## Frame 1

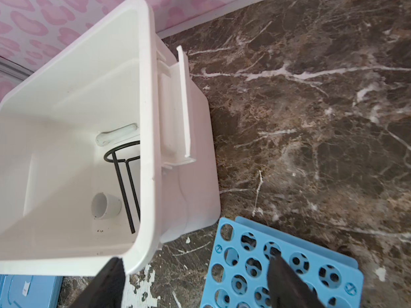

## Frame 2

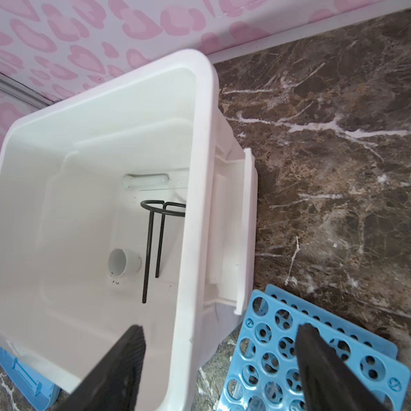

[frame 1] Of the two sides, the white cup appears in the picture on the left.
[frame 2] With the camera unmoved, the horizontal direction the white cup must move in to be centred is right.
